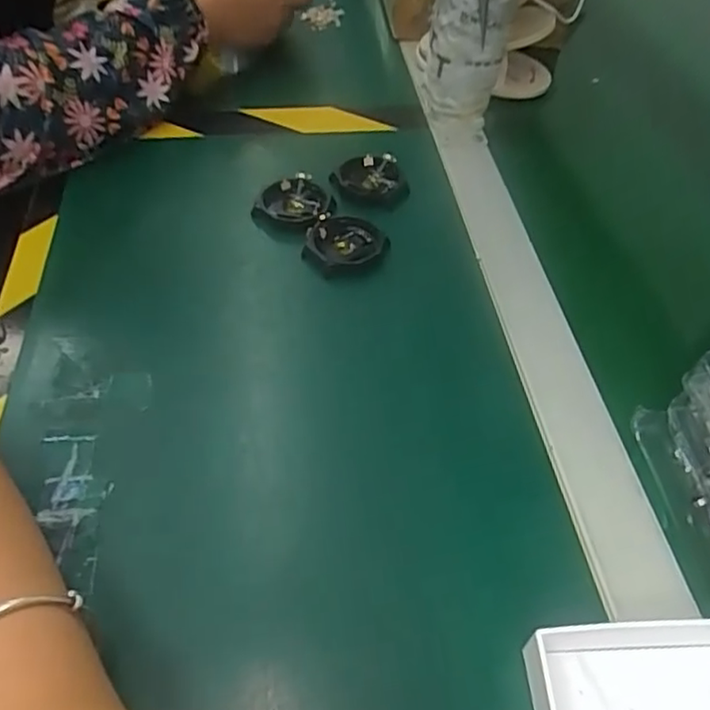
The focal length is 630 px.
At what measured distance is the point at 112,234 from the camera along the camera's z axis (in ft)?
1.429

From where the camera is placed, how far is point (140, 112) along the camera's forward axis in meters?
0.482

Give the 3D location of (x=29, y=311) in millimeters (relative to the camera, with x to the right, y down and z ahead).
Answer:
(-195, -26, 376)

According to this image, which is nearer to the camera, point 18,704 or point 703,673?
point 18,704

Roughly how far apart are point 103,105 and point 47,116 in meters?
0.042

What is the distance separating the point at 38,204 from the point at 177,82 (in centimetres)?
14.7

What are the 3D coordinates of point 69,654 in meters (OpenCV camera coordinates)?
(-0.091, 0.096, 0.200)

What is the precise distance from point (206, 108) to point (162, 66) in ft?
0.176

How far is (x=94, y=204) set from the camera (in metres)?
0.449

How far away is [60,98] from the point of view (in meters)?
0.431

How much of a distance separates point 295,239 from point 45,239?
17.4cm

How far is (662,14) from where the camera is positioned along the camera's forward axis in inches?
35.72

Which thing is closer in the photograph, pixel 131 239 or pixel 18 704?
pixel 18 704

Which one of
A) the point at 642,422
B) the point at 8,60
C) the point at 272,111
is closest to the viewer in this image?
the point at 642,422

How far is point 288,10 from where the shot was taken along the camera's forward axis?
0.562m

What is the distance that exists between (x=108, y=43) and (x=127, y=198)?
111mm

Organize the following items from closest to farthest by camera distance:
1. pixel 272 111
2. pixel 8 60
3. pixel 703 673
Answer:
pixel 703 673, pixel 8 60, pixel 272 111

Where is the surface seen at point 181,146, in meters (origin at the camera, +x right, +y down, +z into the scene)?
(-0.136, -0.162, 0.491)

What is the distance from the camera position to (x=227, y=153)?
0.488m

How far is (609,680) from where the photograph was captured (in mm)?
257

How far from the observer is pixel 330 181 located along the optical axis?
469 millimetres

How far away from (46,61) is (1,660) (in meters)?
0.389

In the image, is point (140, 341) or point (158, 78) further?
point (158, 78)
